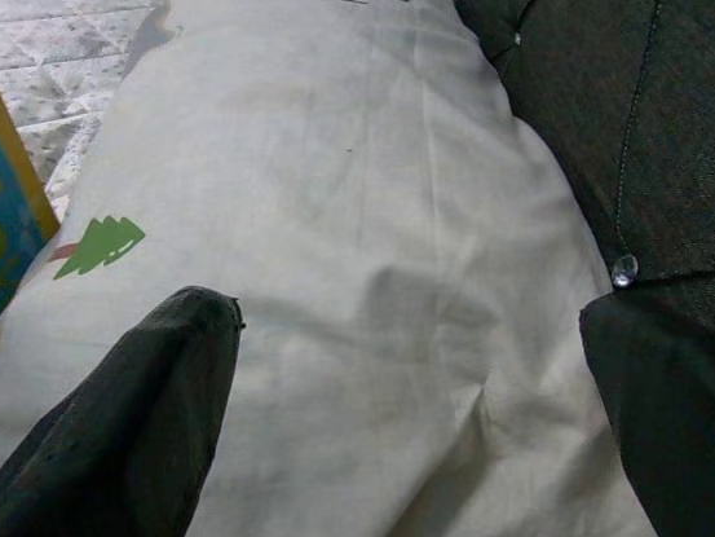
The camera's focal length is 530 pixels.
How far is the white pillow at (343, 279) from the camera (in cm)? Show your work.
True size ≈ 29.3 cm
Endpoints: (30, 279), (607, 279)
Size in pixels = 607 - 30 = 577 px
Distance = focal length · true size / size in pixels = 530 · 29.3 / 577 = 26.9 cm
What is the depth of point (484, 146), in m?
0.296
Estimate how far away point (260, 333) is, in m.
0.238
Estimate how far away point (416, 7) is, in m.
0.437
